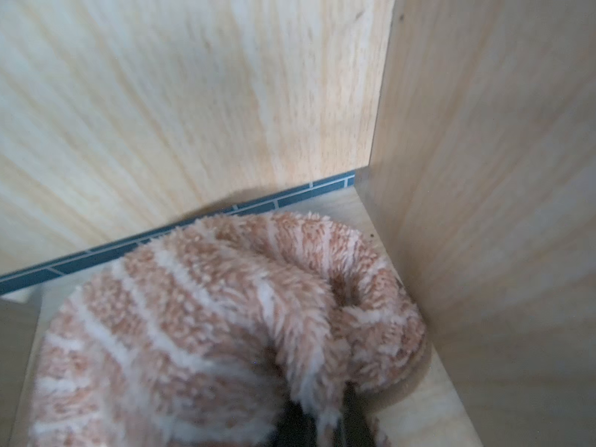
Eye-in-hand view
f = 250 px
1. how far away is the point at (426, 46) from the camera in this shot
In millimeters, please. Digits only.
68
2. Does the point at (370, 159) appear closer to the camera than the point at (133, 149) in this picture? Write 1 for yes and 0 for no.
0
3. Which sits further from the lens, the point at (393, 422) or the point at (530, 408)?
point at (393, 422)
